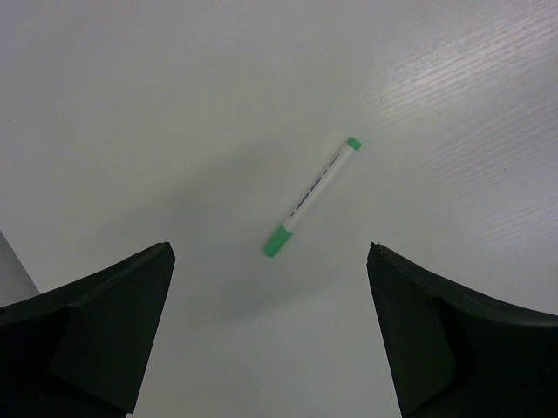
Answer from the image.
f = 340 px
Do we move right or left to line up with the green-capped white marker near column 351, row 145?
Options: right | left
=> right
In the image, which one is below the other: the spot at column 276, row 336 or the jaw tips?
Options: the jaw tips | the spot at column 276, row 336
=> the spot at column 276, row 336
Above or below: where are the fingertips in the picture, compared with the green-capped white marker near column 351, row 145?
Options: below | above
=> below
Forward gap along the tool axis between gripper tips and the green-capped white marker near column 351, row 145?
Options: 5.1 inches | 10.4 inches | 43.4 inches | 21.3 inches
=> 5.1 inches
